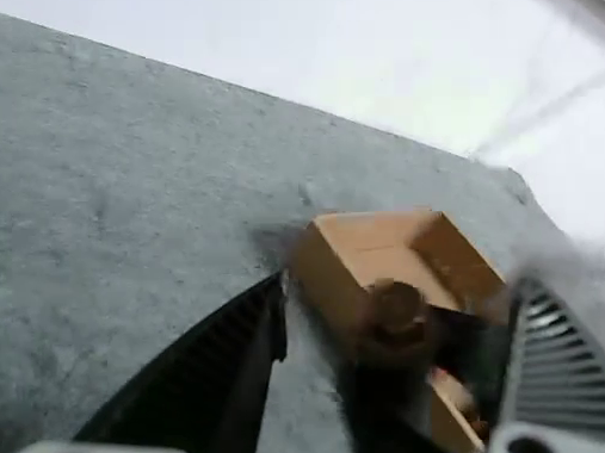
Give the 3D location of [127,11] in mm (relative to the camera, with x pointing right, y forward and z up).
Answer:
(-133, 408, 163)

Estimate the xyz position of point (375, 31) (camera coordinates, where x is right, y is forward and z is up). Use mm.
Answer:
(69, 505, 185)

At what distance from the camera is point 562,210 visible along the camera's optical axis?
0.891 meters

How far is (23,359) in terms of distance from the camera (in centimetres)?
21.4

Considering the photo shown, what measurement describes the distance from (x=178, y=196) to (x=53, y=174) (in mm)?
71

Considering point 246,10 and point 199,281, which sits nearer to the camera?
point 199,281

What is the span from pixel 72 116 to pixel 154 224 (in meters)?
0.096

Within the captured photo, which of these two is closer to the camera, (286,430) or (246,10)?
(286,430)

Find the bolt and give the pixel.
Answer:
[395,314]

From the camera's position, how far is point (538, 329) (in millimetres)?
103

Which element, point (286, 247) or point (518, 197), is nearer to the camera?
point (286, 247)

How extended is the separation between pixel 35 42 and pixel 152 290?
220 millimetres

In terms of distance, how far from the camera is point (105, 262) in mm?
268

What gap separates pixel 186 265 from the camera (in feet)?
0.966

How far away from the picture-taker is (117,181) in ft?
1.031

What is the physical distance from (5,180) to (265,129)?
22.7 centimetres

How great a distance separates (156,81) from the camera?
16.57 inches

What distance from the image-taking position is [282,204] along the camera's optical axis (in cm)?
38.7
